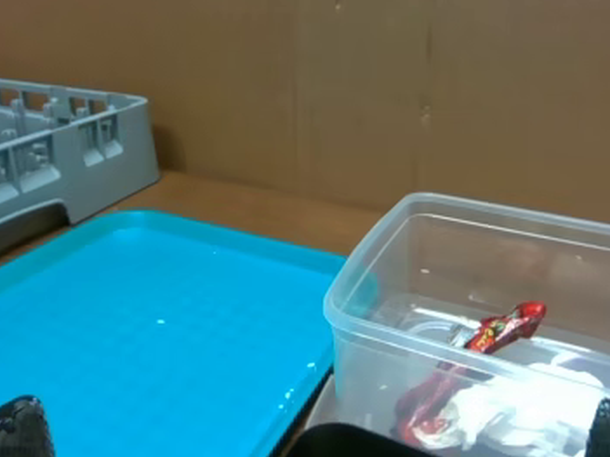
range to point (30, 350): 405 mm
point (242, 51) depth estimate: 647 mm
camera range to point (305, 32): 605 mm
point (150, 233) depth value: 574 mm
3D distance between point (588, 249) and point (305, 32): 374 mm
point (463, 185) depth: 599 mm
